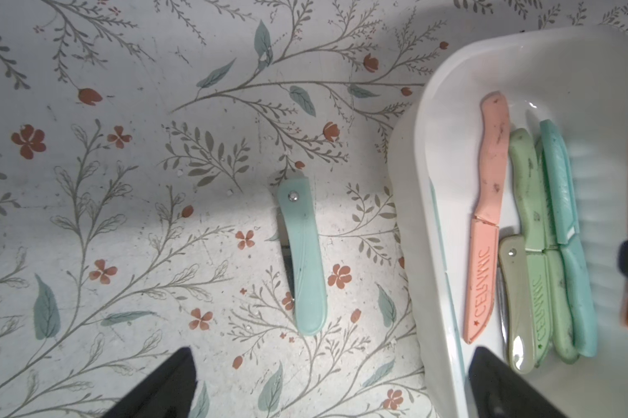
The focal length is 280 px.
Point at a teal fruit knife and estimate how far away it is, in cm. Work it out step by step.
Position in the image: (555, 153)
Endpoints: (549, 120), (589, 356)
Apparent size = √((589 - 549)² + (356 - 120)²) = 239 px
Real size ≈ 17.2 cm
Depth = focal length × real size / apparent size = 280 × 17.2 / 239 = 20.2 cm
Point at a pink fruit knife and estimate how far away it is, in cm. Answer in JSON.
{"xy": [480, 295], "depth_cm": 20.8}
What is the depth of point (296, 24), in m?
0.184
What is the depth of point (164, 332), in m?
0.173
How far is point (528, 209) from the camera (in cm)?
21.1
